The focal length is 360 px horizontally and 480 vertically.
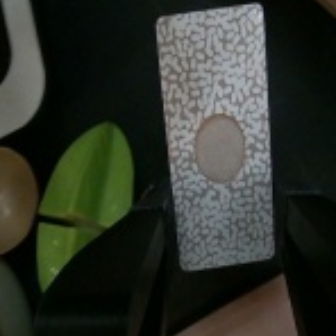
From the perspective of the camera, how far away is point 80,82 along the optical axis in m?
0.221

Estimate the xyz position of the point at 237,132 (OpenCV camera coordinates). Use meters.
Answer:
(0.023, -0.009, 0.115)

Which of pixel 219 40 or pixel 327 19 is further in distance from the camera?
pixel 327 19

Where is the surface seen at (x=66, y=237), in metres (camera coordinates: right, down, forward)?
(-0.049, 0.025, 0.183)

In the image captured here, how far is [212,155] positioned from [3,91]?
0.129 meters

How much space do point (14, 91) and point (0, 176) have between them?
3.7 cm

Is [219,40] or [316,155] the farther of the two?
[316,155]

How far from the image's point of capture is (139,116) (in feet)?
0.696

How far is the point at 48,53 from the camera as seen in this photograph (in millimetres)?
226

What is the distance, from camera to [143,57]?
21.5 centimetres

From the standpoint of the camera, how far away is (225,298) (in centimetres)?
19.6

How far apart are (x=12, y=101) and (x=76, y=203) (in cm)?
5.4

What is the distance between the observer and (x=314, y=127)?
19.5 centimetres

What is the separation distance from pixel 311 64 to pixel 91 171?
0.430 feet

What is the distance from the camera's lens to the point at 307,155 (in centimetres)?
19.4

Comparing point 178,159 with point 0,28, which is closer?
point 178,159

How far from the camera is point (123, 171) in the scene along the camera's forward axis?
19.4cm
